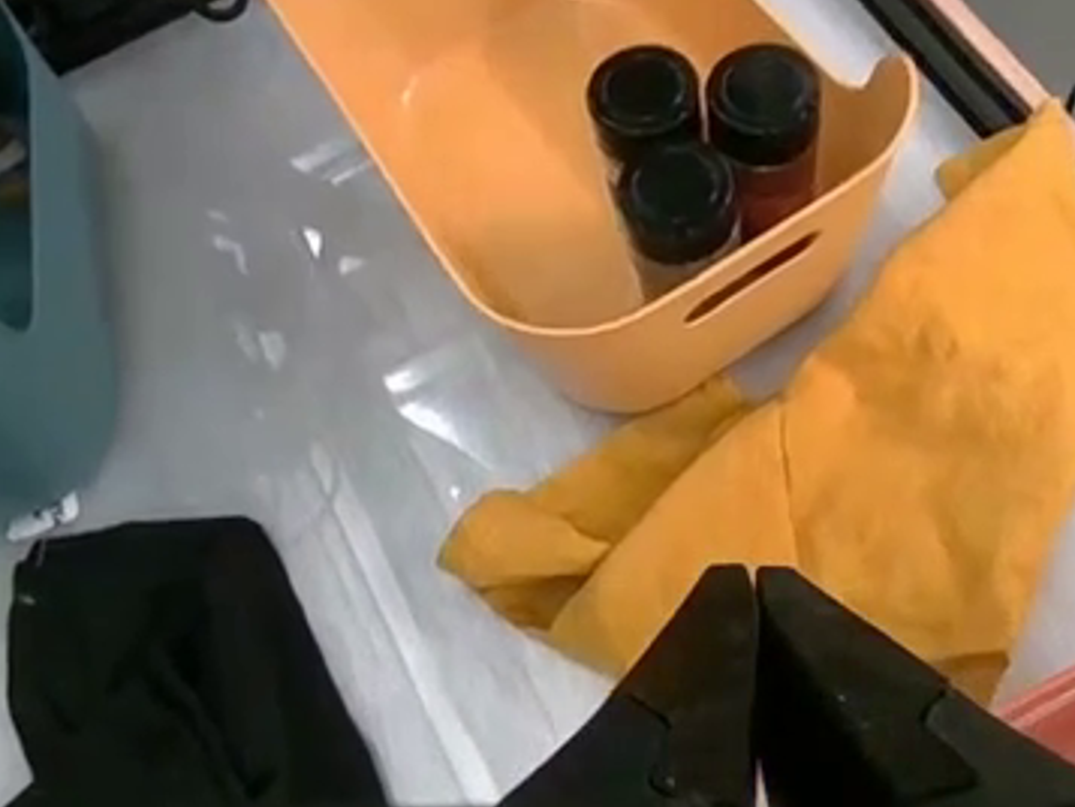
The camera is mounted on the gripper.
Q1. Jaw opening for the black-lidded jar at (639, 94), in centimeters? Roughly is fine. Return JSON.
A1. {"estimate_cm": 4}

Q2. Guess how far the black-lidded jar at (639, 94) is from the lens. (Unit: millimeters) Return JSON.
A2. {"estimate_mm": 376}

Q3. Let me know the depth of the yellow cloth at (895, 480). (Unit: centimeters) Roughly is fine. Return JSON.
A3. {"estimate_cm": 39}

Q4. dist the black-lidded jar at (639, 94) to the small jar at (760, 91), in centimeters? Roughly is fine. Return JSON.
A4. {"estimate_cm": 5}

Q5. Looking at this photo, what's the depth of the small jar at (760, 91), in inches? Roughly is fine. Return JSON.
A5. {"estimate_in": 15}

